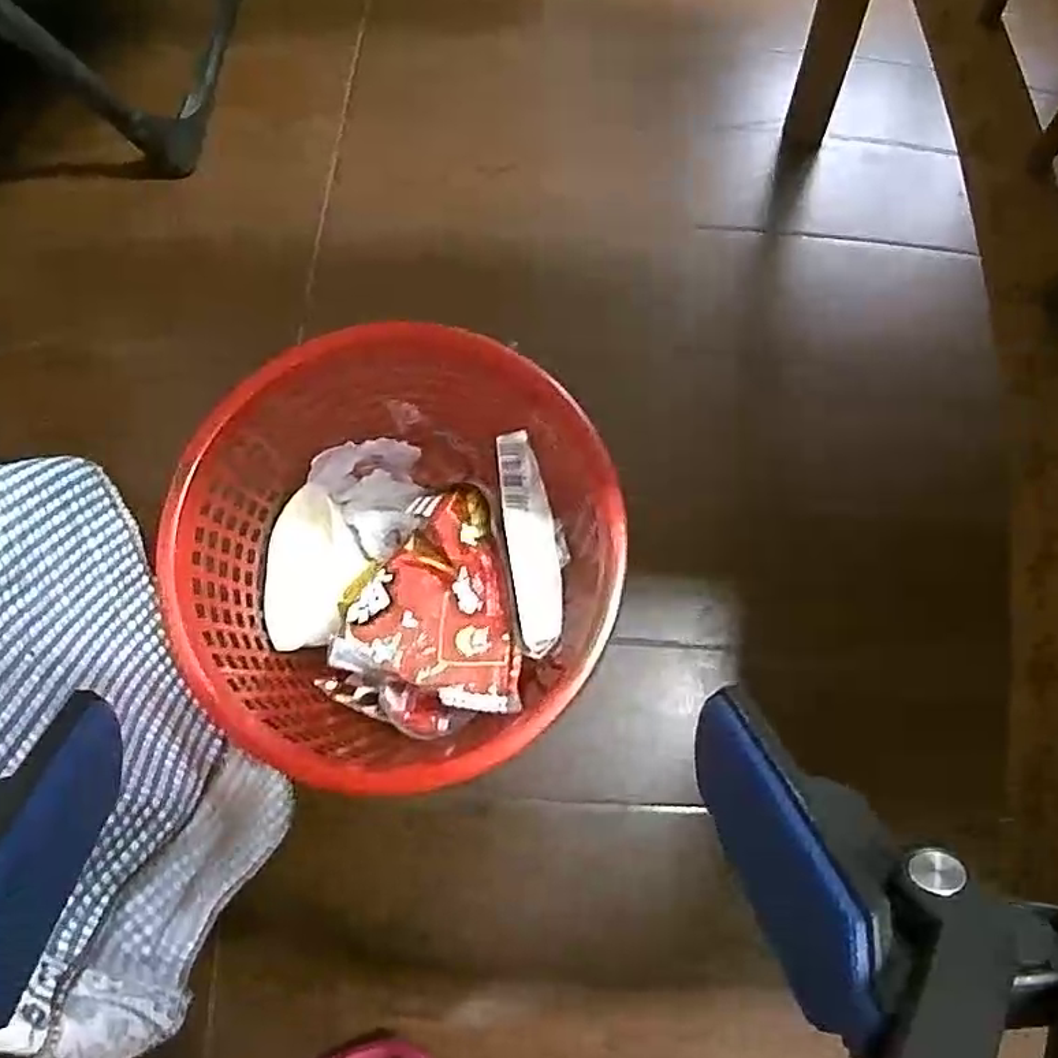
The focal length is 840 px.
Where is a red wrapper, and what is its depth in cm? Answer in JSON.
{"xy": [442, 625], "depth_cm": 38.3}
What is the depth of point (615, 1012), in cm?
44.0
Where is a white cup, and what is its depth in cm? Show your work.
Location: (304, 573)
Edges: (273, 647), (337, 508)
Size in the image = √((337 − 273)² + (647 − 508)²) = 153 px
True size ≈ 8.2 cm
Depth = focal length × true size ÷ size in the image = 840 × 8.2 ÷ 153 = 45.0 cm
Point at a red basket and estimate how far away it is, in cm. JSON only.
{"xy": [394, 555], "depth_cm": 39.4}
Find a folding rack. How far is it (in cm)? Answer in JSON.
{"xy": [53, 62], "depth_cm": 52.7}
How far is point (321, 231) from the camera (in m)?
0.633
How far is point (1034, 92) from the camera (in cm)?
22.4
